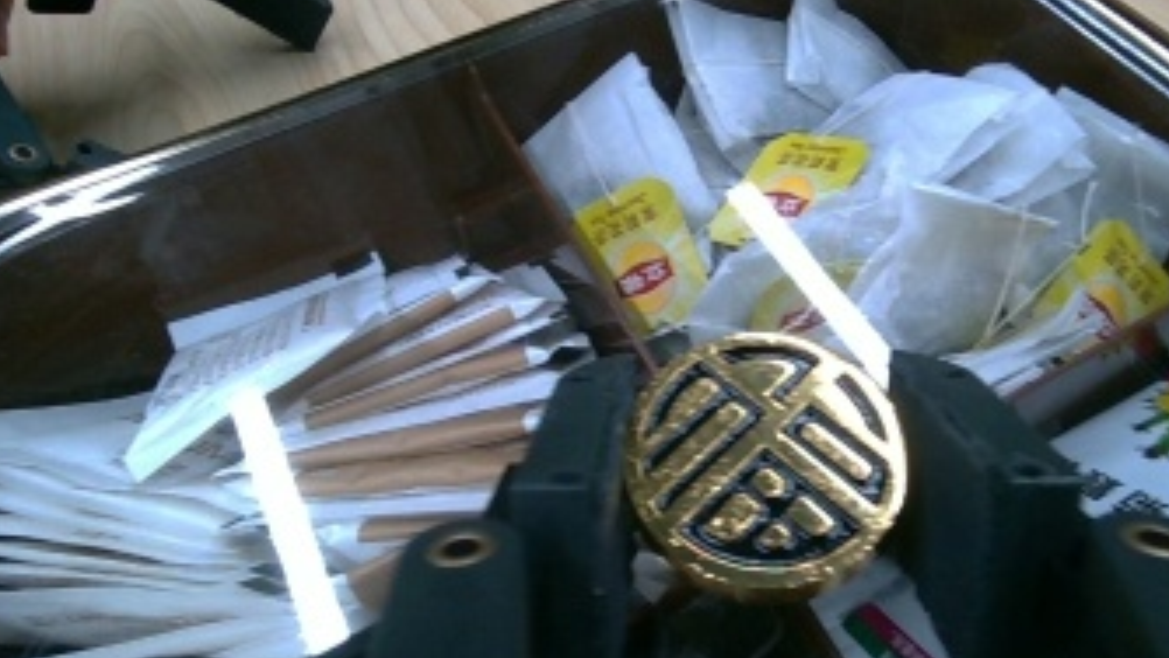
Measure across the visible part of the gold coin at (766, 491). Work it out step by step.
True span: about 3.2 cm
Edges: (766, 334), (766, 600)
Span in pixels = 600 - 334 = 266 px
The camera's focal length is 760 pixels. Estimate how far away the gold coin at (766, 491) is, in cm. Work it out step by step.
Distance from the camera = focal length * true span / span in pixels = 760 * 3.2 / 266 = 9.1 cm
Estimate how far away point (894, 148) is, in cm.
15.2
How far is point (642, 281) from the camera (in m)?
0.165
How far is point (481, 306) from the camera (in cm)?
16.0
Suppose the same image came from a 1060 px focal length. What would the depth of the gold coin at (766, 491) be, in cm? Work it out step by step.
Distance from the camera = focal length * true span / span in pixels = 1060 * 3.2 / 266 = 12.8 cm
